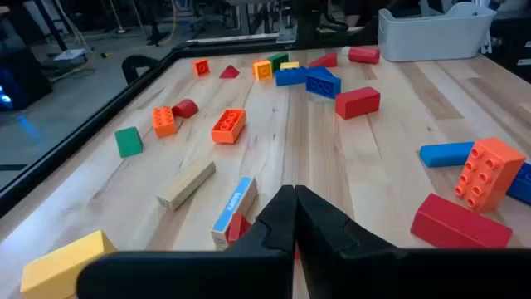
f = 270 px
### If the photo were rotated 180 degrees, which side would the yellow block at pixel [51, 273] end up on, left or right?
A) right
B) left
A

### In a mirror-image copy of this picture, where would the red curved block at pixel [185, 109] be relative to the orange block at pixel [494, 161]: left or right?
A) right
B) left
A

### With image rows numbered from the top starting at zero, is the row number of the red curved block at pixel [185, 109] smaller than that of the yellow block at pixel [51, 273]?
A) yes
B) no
A

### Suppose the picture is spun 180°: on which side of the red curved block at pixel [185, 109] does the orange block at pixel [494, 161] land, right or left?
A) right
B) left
B

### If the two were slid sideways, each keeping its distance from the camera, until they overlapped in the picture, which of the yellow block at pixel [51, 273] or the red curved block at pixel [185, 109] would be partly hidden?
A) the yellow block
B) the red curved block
B

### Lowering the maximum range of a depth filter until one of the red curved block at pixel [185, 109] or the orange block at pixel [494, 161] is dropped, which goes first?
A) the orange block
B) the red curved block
B

